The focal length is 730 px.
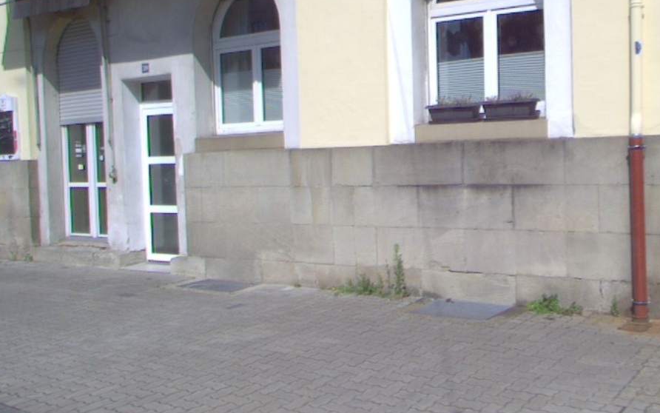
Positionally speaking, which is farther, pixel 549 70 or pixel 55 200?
pixel 55 200

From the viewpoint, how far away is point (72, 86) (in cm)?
1162

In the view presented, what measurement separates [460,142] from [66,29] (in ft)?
23.5

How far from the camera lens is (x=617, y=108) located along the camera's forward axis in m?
6.06

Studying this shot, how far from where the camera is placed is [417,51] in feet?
24.7

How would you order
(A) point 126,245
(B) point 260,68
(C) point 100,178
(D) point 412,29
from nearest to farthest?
(D) point 412,29 → (B) point 260,68 → (A) point 126,245 → (C) point 100,178

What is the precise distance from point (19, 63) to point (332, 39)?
5.98 meters

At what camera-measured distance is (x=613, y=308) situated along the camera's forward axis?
612 centimetres

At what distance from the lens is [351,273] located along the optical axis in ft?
26.3

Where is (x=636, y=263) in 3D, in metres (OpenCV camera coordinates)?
(2.64, 0.48, 5.95)

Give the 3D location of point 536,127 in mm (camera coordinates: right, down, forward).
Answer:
(1945, -718, 6659)

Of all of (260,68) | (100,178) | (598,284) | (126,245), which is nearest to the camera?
(598,284)

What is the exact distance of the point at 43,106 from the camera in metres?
11.7

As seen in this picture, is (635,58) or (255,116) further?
(255,116)

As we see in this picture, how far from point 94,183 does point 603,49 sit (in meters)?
7.99

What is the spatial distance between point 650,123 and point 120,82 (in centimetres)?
732

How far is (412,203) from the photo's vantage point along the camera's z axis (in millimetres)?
7445

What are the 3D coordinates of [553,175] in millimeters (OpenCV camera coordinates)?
(2044, -266, 6421)

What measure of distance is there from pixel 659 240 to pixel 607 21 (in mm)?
1917

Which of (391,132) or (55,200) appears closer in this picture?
(391,132)

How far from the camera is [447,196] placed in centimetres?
715

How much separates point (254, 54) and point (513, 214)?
167 inches

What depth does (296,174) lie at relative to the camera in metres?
8.41
